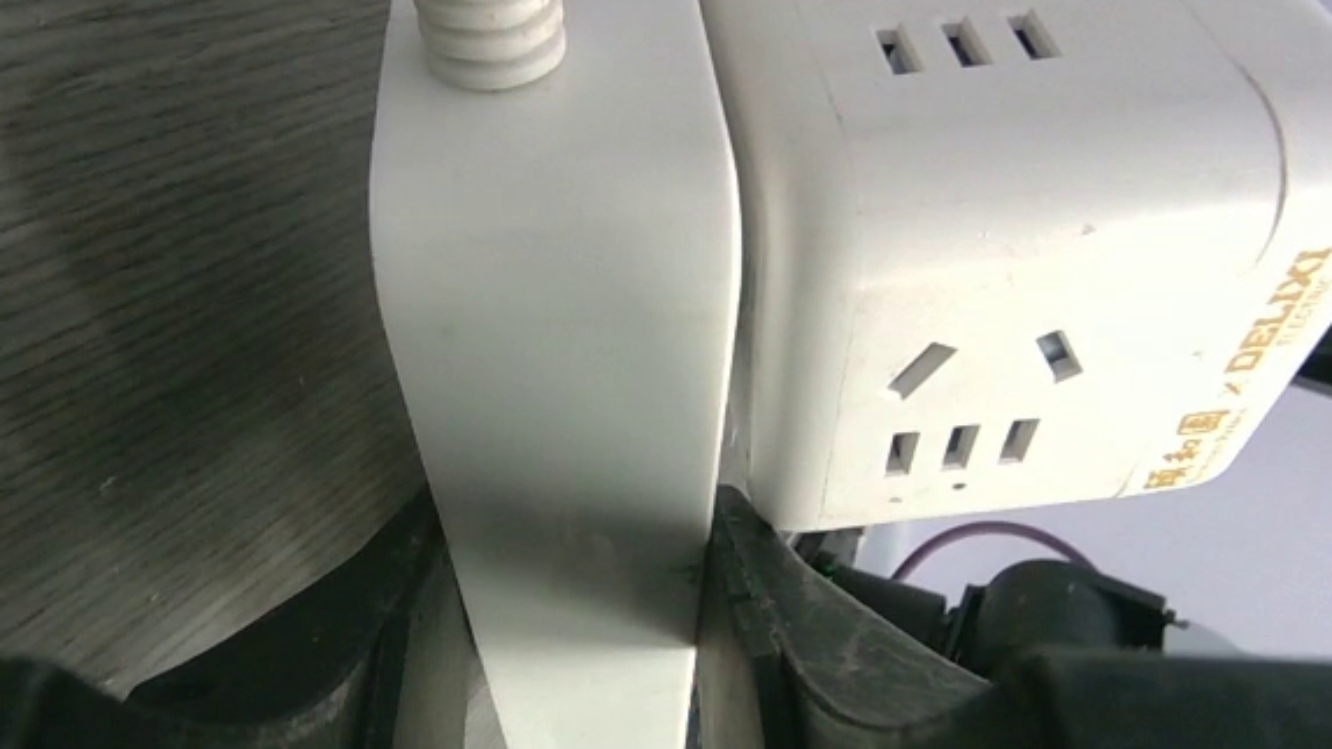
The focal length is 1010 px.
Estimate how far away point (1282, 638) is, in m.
0.665
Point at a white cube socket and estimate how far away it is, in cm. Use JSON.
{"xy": [1026, 166], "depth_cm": 8.8}
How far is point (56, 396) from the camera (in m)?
0.113
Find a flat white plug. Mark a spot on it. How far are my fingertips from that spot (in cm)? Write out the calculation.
Where the fingertips would meet: at (577, 501), depth ≈ 14.9 cm
Flat white plug: at (566, 352), depth ≈ 9.2 cm
Ahead = object depth - fingertip depth = 9.2 - 14.9 = -5.7 cm
Right of the fingertips ≈ 0.0 cm
Down from the fingertips ≈ -2.0 cm
Total distance = sqrt(ahead^2 + right^2 + down^2) = sqrt((-5.7)^2 + 0.0^2 + (-2.0)^2) = 6.0 cm
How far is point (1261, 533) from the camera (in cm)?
64.9
